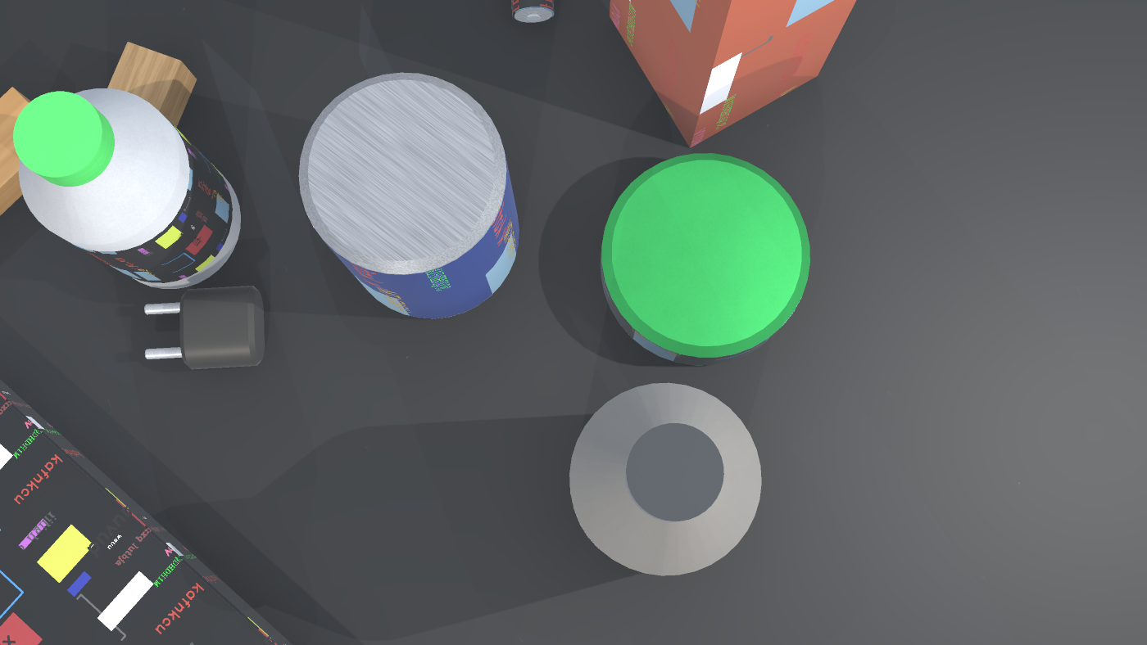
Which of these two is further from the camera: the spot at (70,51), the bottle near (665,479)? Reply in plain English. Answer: Between the spot at (70,51) and the bottle near (665,479), the more distant from the lens is the spot at (70,51).
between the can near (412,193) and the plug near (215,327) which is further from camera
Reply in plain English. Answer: When the can near (412,193) and the plug near (215,327) are compared by camera distance, the farther is the plug.
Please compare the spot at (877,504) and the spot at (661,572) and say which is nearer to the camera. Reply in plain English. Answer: Comparing how far the spot at (877,504) and the spot at (661,572) are from the camera, the nearer is the spot at (661,572).
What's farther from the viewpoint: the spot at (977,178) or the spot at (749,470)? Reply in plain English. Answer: Seen from the camera, of the spot at (977,178) and the spot at (749,470) the further one is the spot at (977,178).
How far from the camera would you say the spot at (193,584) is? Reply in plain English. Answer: From where the picture was taken, the spot at (193,584) is about 556 millimeters away.
